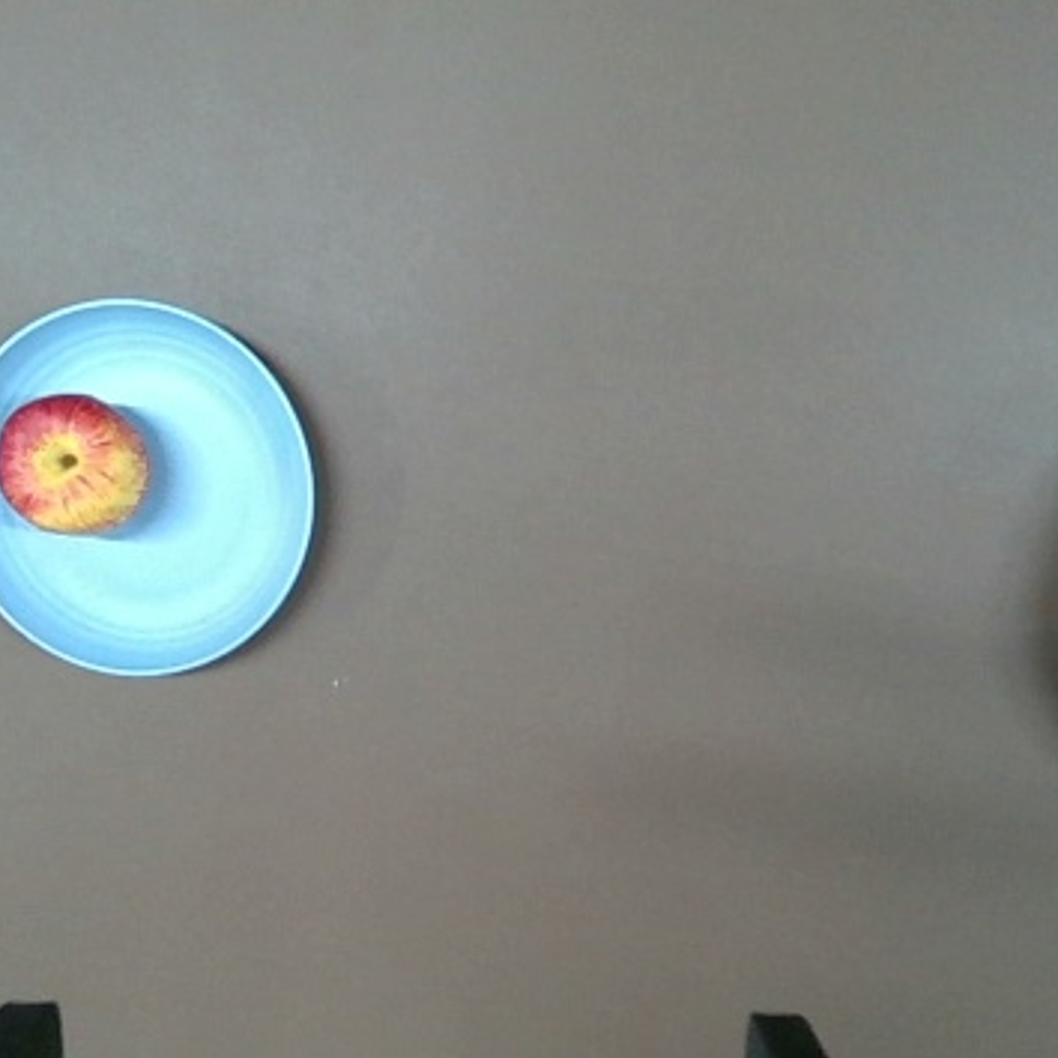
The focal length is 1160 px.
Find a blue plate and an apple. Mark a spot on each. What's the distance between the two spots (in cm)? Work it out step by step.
Blue plate: at (147, 599), depth ~ 64.1 cm
Apple: at (73, 464), depth ~ 56.9 cm
Offset in the image plane ~ 6.6 cm
Depth offset = 64.1 - 56.9 = 7.2 cm
Total distance = sqrt(offset in the image plane**2 + depth offset**2) = sqrt(6.6**2 + 7.2**2) = 9.8 cm
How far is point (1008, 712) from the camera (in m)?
0.636
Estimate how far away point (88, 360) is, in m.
0.618
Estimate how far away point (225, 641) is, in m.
0.629
